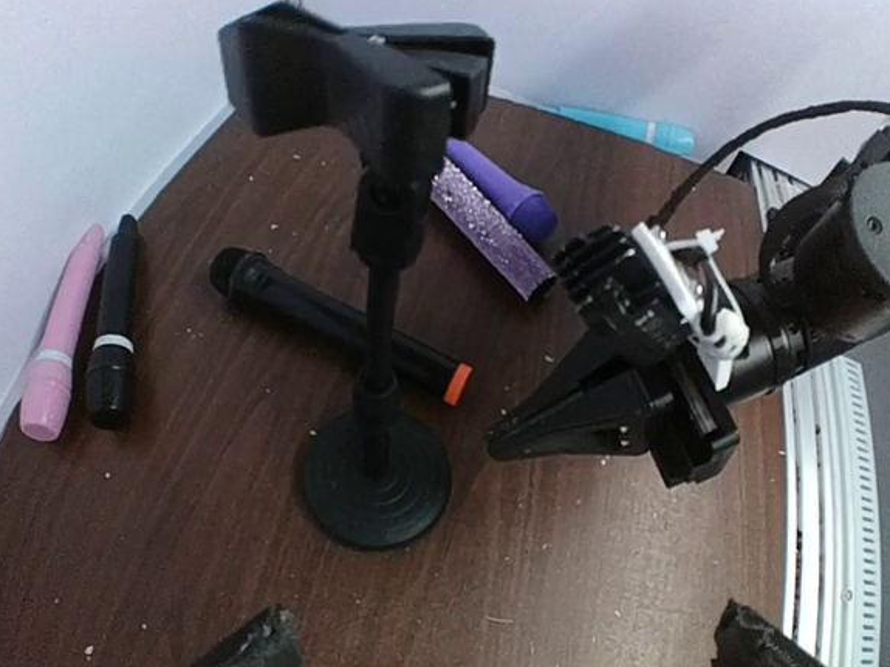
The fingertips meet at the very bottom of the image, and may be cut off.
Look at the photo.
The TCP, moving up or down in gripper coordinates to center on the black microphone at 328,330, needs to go 4.6 centimetres down.
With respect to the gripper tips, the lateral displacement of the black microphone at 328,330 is 14.3 centimetres left.
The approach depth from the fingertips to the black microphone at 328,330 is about 31.1 centimetres.
